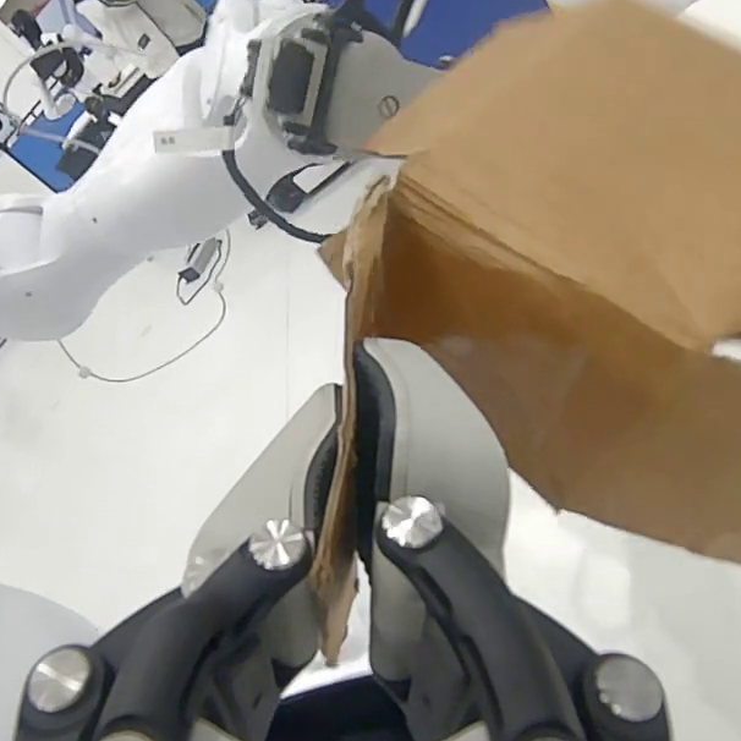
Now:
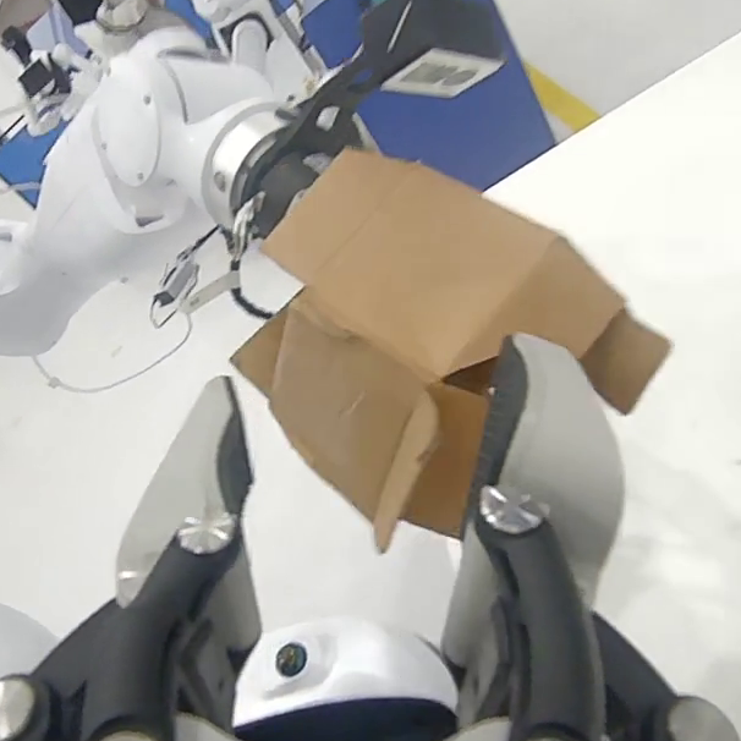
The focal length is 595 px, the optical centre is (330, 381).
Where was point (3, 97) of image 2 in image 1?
[18, 83]
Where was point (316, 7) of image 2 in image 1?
out of view
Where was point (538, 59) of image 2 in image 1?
out of view
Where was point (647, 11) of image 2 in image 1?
out of view
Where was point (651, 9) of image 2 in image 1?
out of view
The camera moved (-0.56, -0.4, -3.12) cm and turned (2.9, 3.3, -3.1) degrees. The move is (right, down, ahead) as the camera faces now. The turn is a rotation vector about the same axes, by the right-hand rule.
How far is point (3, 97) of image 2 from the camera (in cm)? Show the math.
Same point in image 1: (18, 83)
Lens distortion: too large to triangulate
Depth ≈ 550.4 cm
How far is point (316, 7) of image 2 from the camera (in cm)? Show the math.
Same point in image 1: out of view, so can't triangulate
Depth ≈ 139.6 cm
